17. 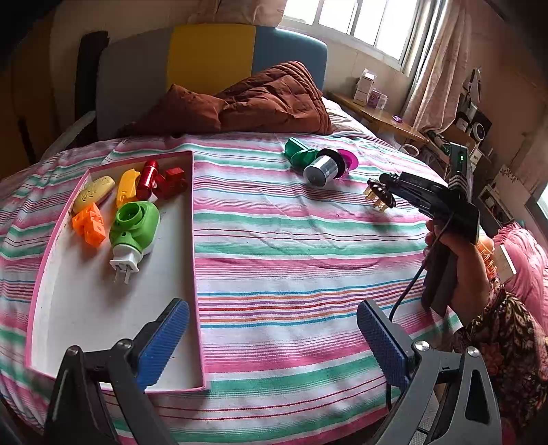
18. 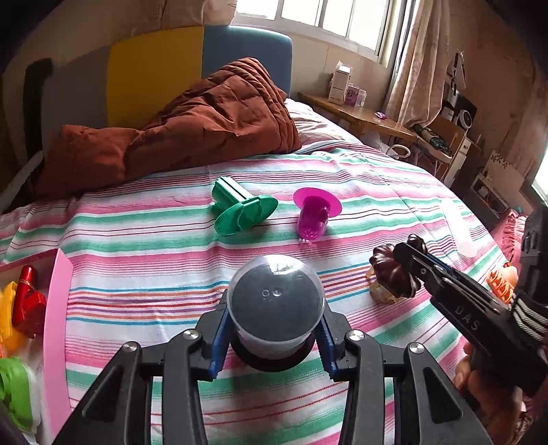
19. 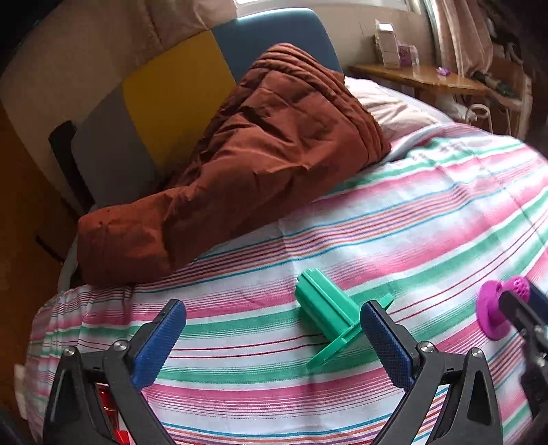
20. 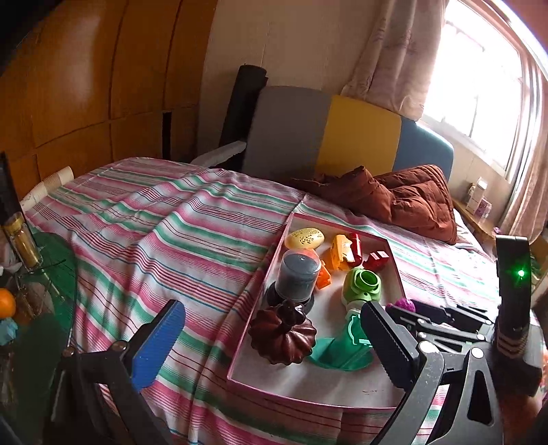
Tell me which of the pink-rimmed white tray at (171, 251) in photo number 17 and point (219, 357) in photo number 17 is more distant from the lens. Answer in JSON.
{"estimate": "pink-rimmed white tray at (171, 251) in photo number 17"}
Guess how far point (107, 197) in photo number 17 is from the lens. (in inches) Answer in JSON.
{"estimate_in": 9.0}
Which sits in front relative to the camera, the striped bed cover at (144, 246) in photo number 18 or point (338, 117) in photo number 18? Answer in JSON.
{"estimate": "striped bed cover at (144, 246) in photo number 18"}
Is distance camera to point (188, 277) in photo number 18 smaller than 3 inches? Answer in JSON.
{"estimate": false}
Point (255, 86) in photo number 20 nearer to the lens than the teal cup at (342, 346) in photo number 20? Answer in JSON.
{"estimate": false}
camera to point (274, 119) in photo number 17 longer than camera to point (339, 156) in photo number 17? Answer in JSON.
{"estimate": true}
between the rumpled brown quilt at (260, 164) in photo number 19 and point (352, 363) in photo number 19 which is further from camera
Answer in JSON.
{"estimate": "rumpled brown quilt at (260, 164) in photo number 19"}
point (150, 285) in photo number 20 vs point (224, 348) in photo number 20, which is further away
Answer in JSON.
{"estimate": "point (150, 285) in photo number 20"}
